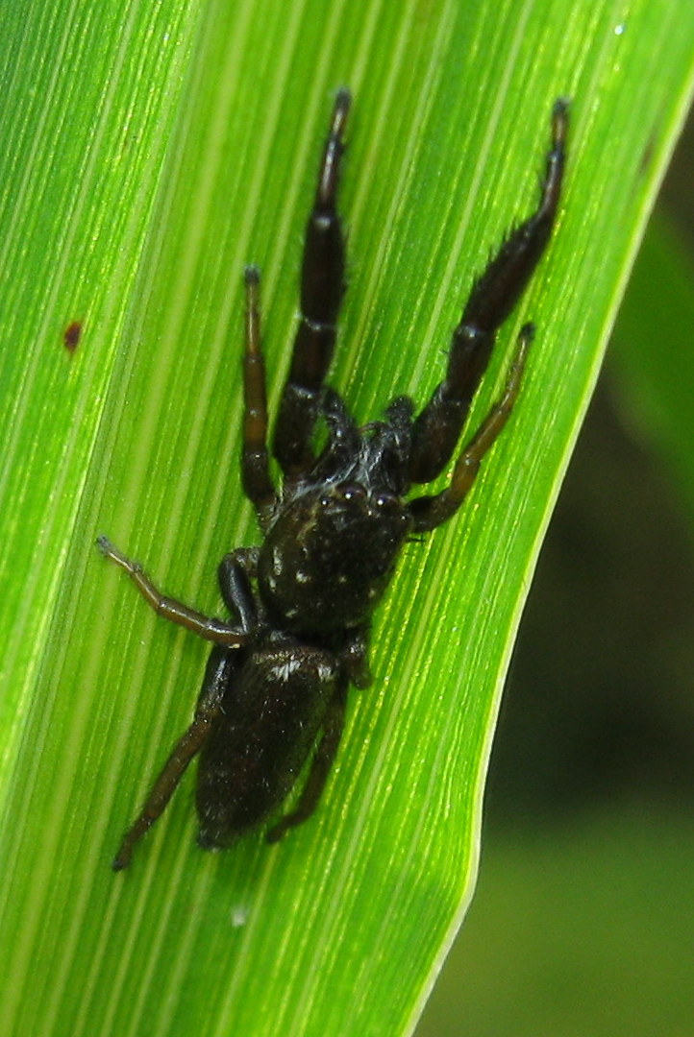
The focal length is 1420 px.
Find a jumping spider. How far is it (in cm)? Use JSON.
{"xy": [328, 531], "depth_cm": 2.2}
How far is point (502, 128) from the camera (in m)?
0.02
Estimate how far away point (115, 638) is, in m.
0.02
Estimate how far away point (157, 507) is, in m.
0.02
